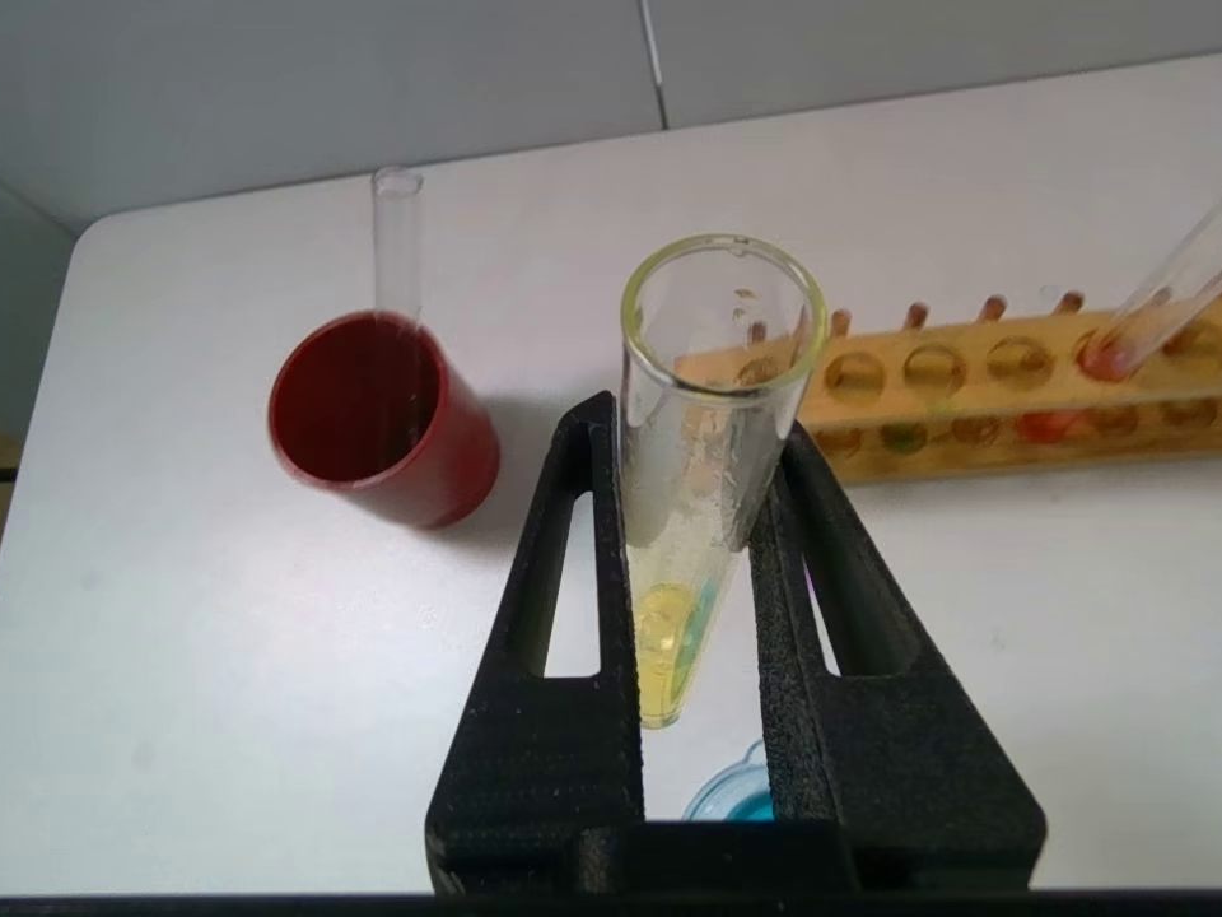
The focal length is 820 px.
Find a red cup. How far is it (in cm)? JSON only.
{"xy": [379, 418], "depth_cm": 42.1}
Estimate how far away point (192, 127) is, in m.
0.47
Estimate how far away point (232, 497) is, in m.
0.45
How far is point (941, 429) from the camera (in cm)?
37.8
